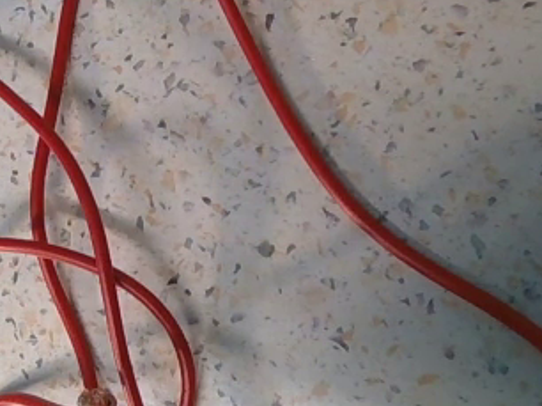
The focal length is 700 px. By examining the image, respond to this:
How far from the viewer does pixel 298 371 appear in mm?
144

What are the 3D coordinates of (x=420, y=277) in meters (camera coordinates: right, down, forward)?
(0.029, 0.014, 0.137)

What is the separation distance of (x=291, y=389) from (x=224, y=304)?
0.075 feet

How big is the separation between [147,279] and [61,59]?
0.186 feet

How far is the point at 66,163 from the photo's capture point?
0.150 meters

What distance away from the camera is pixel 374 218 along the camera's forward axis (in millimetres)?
140

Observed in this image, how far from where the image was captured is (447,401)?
13.5 centimetres

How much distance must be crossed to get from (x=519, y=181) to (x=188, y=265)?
2.75 inches

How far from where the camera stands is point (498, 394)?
132 mm

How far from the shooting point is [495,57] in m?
0.134

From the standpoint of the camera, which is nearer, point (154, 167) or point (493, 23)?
point (493, 23)

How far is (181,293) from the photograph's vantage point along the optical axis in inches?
6.04

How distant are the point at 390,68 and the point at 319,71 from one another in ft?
0.047

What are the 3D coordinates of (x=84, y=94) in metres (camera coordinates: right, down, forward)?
(-0.045, -0.026, 0.163)

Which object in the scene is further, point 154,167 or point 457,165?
point 154,167

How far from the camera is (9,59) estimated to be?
171mm

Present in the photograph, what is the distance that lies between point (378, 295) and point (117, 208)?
6.3cm

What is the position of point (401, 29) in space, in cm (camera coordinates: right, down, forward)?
(2.5, -3.4, 13.9)

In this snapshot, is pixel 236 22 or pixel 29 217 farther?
pixel 29 217

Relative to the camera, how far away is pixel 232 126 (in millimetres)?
151

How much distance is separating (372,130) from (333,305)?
0.036 metres
